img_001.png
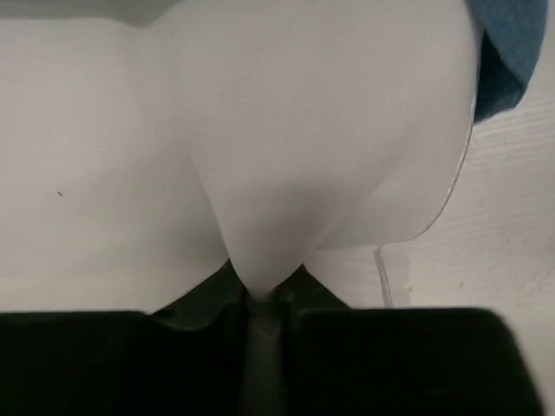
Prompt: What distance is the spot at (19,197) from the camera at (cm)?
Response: 22.1

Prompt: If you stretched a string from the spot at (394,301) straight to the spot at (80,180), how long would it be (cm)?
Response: 22.3

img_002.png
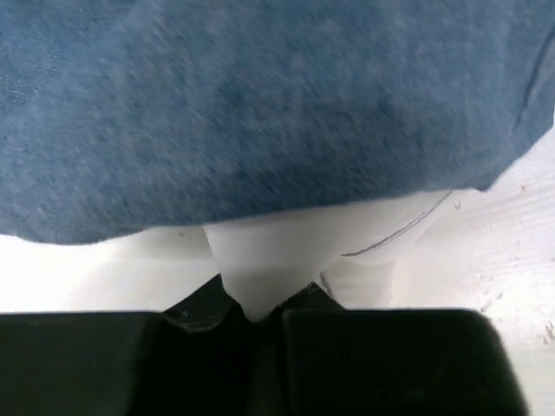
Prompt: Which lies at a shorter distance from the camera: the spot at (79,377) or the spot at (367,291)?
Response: spot at (79,377)

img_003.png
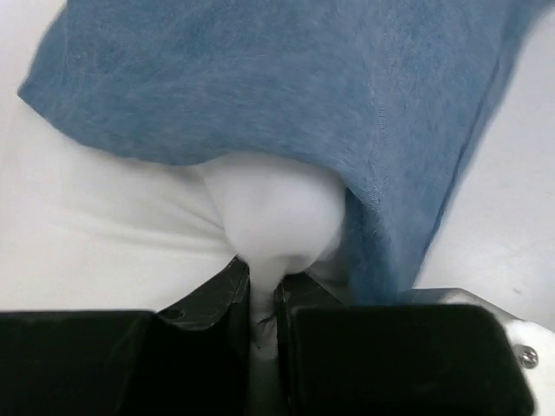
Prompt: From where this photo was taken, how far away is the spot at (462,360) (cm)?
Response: 3.1

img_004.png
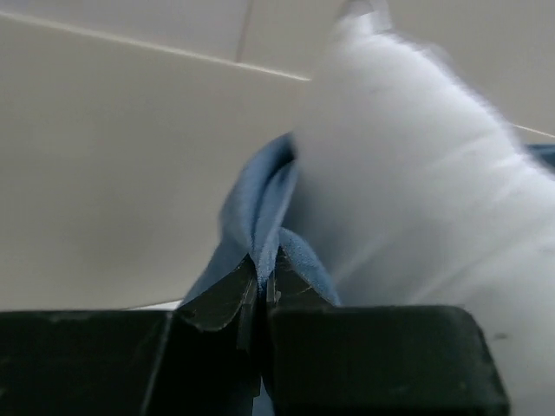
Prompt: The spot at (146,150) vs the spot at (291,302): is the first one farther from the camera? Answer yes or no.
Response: yes

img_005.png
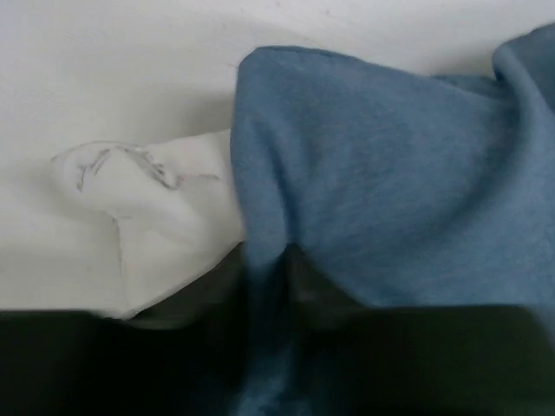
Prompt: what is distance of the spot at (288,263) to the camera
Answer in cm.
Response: 12.3

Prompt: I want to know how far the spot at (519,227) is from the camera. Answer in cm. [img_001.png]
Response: 20.8

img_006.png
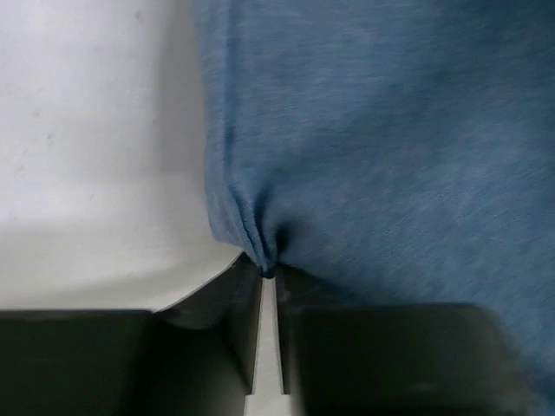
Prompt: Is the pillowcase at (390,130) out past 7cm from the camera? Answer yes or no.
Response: yes

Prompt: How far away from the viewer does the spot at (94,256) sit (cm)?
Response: 16.3

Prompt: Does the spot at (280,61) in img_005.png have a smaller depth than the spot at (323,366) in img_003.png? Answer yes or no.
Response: no

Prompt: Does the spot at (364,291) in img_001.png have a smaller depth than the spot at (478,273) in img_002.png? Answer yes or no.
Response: no

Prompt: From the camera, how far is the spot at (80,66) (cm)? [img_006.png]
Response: 15.4

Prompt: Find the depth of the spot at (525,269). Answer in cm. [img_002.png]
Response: 18.4

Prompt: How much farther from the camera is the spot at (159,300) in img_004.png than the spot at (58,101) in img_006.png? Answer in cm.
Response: 60.6

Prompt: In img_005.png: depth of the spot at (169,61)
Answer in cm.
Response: 24.6

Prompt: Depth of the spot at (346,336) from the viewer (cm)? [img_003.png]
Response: 3.2

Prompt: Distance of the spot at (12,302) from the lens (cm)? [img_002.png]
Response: 43.5

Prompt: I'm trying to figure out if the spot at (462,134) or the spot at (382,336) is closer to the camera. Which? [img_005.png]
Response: spot at (382,336)

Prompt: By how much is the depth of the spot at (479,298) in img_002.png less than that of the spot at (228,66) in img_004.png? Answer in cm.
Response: 29.2

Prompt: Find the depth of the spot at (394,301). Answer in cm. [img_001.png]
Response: 23.1

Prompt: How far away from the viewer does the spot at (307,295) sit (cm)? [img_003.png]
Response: 8.8

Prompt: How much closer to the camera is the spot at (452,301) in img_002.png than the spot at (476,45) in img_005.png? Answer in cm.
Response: 13.1

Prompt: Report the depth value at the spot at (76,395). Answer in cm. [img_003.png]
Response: 2.9

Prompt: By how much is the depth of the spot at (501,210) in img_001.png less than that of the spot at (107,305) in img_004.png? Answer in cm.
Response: 47.6

